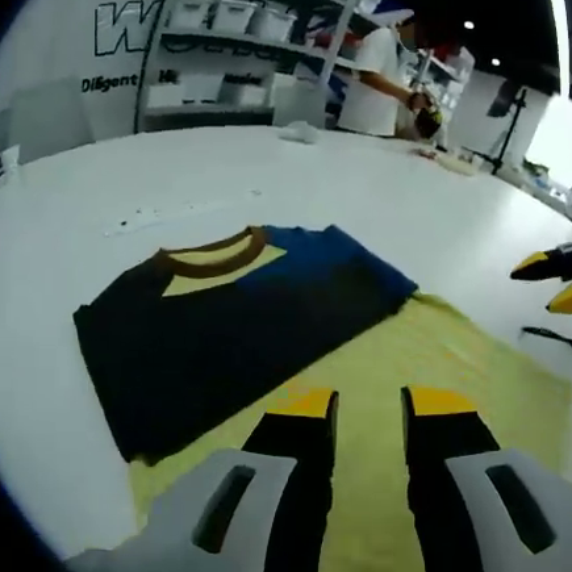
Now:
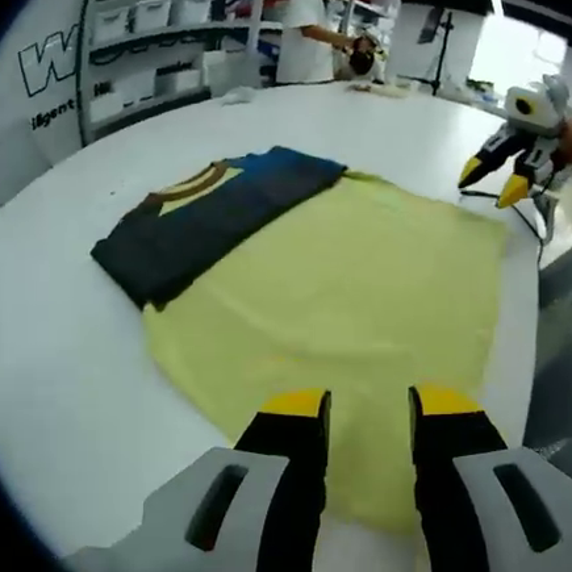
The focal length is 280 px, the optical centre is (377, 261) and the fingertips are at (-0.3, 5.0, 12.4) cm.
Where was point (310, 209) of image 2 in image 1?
[365, 347]
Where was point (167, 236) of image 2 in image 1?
[166, 342]
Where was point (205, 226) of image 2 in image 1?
[220, 345]
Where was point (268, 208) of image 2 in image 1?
[310, 337]
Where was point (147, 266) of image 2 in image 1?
[136, 389]
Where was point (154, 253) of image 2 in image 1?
[146, 367]
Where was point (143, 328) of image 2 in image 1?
[129, 487]
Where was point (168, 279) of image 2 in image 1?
[165, 426]
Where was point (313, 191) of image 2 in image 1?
[371, 318]
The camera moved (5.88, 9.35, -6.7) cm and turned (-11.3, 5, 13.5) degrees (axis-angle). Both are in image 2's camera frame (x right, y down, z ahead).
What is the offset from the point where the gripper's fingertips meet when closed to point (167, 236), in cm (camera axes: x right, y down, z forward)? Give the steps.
In image 1: (166, 342)
Lens distortion: too large to triangulate
Depth ~ 23.2 cm
Right of the camera ~ -22.0 cm
Down from the camera ~ -2.7 cm
Offset = (right, down, depth) - fingertips = (-22.0, -2.7, 23.2) - (-0.3, 5.0, 12.4) = (-21.7, -7.7, 10.8) cm
Would the fingertips close on that exact spot? no
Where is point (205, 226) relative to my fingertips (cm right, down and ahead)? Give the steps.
In image 1: (220, 345)
Lens distortion: too large to triangulate
Depth ~ 25.4 cm
Right of the camera ~ -18.1 cm
Down from the camera ~ -3.7 cm
Offset = (right, down, depth) - fingertips = (-18.1, -3.7, 25.4) - (-0.3, 5.0, 12.4) = (-17.8, -8.7, 13.0) cm
Would the fingertips close on that exact spot? no
